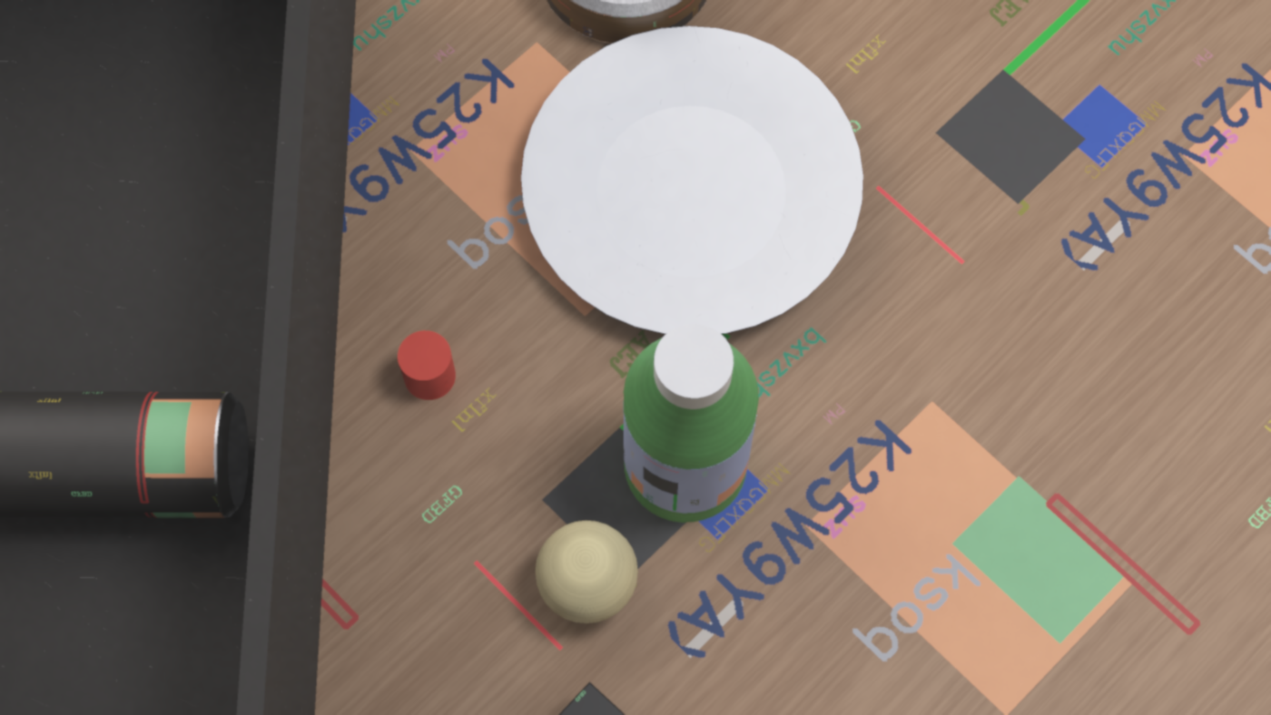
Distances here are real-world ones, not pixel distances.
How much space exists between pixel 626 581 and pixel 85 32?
1.234 ft

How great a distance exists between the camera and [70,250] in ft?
3.06

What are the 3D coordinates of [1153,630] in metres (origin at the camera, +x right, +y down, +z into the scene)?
(0.220, 0.116, 0.874)

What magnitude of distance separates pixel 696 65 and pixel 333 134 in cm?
17.2

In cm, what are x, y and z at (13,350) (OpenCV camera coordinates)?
(-27.7, -0.3, 91.5)

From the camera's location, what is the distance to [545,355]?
0.92 m

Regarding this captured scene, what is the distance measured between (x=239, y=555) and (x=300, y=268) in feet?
0.46

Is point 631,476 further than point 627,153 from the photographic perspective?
No

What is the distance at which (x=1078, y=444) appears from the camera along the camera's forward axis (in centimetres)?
90.4

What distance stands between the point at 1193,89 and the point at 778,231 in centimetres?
21.1

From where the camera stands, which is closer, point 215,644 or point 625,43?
point 215,644

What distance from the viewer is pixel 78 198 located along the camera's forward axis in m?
0.94

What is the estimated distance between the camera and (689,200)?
0.94 metres

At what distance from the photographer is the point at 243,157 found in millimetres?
949

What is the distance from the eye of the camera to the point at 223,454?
0.85 meters

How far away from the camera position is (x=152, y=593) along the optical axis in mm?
876
